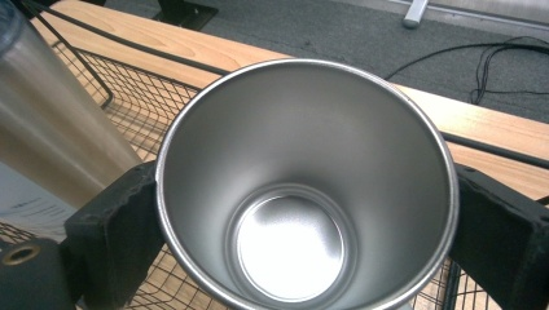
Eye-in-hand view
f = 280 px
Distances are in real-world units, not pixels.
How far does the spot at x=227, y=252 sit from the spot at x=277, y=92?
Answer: ~62 millimeters
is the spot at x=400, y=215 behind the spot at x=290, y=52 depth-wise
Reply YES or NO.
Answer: NO
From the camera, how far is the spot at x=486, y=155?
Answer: ~250 millimeters
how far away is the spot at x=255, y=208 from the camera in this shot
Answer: ~127 millimeters
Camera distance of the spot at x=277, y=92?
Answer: ~98 millimeters
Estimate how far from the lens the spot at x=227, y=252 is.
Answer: ~106 millimeters
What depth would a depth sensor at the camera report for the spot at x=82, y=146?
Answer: ~157 millimeters
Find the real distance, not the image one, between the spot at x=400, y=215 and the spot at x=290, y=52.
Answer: ~1303 millimeters
